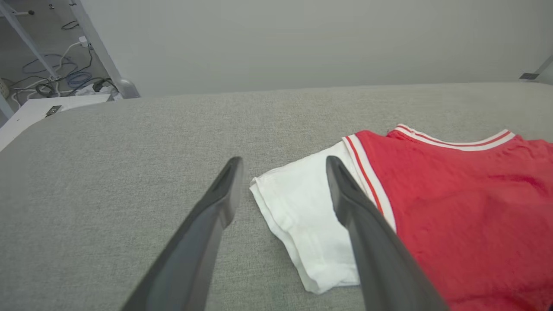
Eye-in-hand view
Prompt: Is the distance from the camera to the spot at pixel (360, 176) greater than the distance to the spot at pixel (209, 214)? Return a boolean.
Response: True

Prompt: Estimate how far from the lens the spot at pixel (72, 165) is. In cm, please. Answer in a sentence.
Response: Judging by eye, the spot at pixel (72, 165) is 22.6 cm from the camera.

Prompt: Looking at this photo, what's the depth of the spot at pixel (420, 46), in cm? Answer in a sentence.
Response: The camera is separated from the spot at pixel (420, 46) by 50.4 cm.

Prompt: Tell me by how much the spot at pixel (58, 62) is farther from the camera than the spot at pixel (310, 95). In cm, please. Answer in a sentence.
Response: Along the optical axis, the spot at pixel (58, 62) is offset behind the spot at pixel (310, 95) by 71.2 cm.

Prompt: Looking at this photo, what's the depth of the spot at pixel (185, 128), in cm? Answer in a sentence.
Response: The range from the camera to the spot at pixel (185, 128) is 26.5 cm.

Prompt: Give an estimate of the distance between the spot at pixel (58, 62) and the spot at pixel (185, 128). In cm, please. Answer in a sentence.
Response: In the real scene, the spot at pixel (58, 62) and the spot at pixel (185, 128) are separated by 134.9 cm, point to point.

